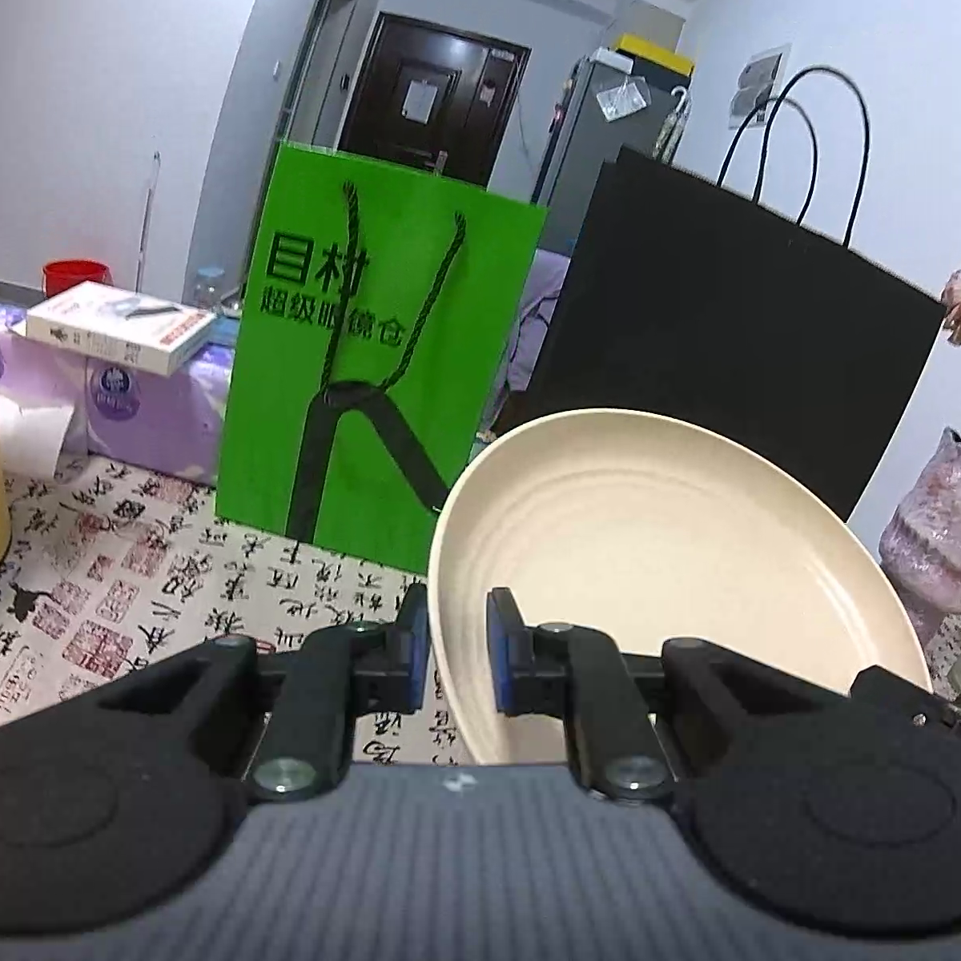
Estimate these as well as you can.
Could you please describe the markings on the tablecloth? Black calligraphy and red seal-like stamps
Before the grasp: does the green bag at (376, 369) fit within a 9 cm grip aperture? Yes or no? no
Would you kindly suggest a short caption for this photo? Gripper holding a plate near two shopping bags
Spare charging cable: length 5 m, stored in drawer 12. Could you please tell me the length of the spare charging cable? The spare charging cable is 5 m long.
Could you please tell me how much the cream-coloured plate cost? I can't tell the plate's price from the photo.
